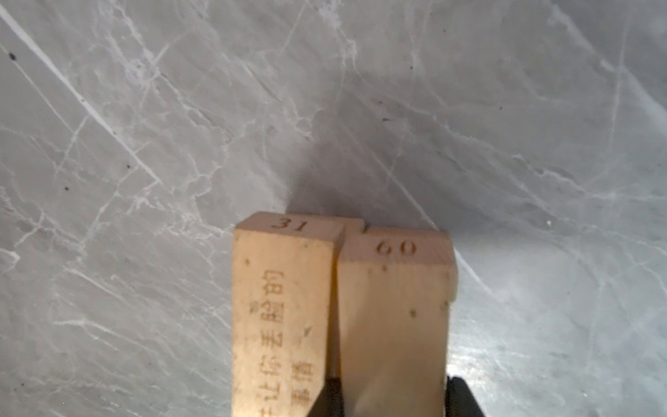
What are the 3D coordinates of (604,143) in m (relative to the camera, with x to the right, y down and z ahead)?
(0.087, -0.020, 0.103)

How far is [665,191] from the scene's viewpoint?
0.102 meters

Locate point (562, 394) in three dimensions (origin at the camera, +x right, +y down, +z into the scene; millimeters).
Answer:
(86, 65, 127)

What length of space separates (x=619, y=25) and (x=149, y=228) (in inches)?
6.82

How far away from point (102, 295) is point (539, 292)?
0.168 meters

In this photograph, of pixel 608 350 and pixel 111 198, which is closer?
pixel 608 350

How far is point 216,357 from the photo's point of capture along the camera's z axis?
158 millimetres

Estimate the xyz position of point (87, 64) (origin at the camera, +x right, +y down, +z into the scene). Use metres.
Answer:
(-0.083, -0.047, 0.140)

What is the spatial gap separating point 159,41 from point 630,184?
16.3 cm

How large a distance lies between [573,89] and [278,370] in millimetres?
115

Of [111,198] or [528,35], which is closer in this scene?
[528,35]

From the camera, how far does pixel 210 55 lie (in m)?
0.128

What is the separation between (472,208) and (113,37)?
13.3 cm

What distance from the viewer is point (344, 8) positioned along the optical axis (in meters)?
0.114

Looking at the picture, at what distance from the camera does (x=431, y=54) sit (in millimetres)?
110

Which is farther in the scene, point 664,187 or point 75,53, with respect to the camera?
point 75,53

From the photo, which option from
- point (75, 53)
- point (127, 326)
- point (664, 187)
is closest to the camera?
point (664, 187)

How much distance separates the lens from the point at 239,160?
0.135 m

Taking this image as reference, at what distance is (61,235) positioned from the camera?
160 millimetres

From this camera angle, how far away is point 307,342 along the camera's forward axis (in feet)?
0.307

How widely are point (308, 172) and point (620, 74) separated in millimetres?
105

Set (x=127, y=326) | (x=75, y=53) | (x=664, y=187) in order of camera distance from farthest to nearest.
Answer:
(x=127, y=326) → (x=75, y=53) → (x=664, y=187)

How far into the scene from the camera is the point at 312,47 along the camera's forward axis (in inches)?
4.69
